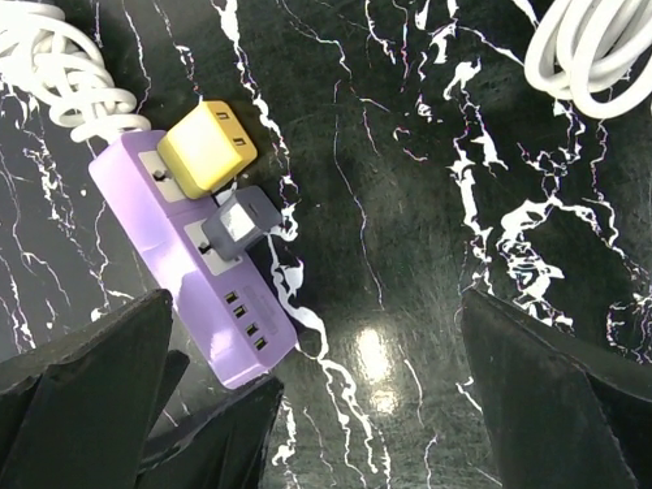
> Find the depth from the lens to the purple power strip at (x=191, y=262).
Approx. 28.1 cm
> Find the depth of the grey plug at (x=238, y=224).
Approx. 28.6 cm
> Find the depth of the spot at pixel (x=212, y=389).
Approx. 36.5 cm
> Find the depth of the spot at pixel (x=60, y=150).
Approx. 36.3 cm
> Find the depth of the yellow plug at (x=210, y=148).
Approx. 28.3 cm
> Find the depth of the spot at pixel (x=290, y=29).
Approx. 27.8 cm
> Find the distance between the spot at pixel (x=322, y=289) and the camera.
Approx. 31.1 cm
